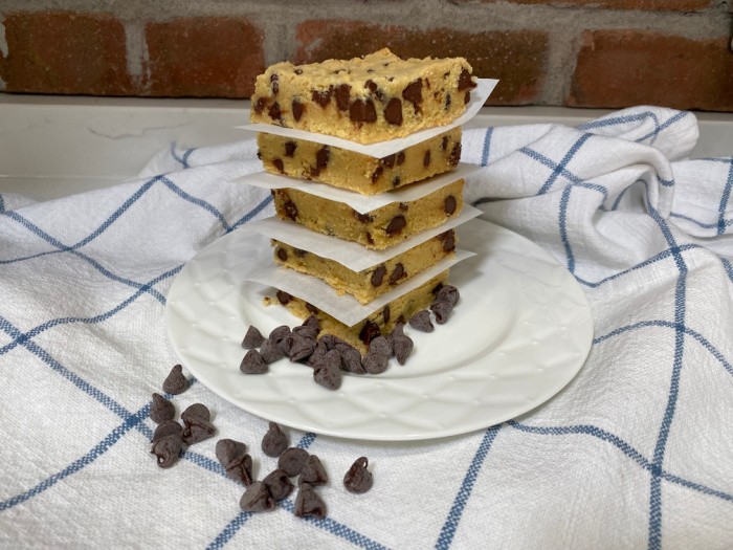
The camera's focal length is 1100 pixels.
From the lens, the stack of cookie bars at 364,121 is about 42.7 cm away.
From the lens, the chocolate chip cookie bar at 363,95 is about 42.3 cm away.
From the lens, the bottom cookie bar at 375,320 is about 47.4 cm away.
From the lens, pixel 572,299 is about 48.5 cm away.
From the lens, pixel 452,463 is about 41.1 cm away.
From the lens, pixel 61,103 is about 62.7 cm away.
The image puts pixel 376,458 at a depth of 41.6 cm.
The actual distance between pixel 572,299 and the chocolate chip cookie bar at 363,95 is close to 13.6 cm.
